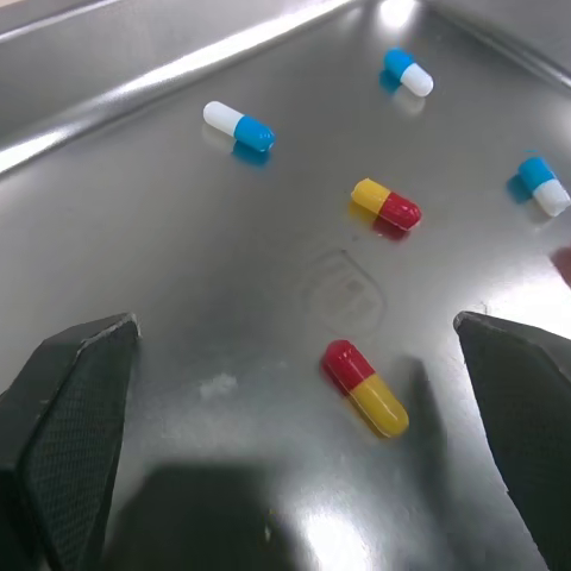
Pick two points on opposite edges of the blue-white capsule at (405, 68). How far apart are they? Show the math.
Physical size ≈ 2.0 cm
Edges: (387, 53), (431, 90)
Size in pixels = √((431 − 387)² + (90 − 53)²) = 57 px
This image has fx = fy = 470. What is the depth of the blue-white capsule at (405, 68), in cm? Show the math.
Depth = focal length × physical size / size in pixels = 470 × 2.0 / 57 = 16.5 cm
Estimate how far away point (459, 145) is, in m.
0.145
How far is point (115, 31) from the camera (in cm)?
13.4
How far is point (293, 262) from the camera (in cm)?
11.7
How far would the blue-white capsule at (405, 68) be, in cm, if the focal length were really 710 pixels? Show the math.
Depth = focal length × physical size / size in pixels = 710 × 2.0 / 57 = 24.9 cm
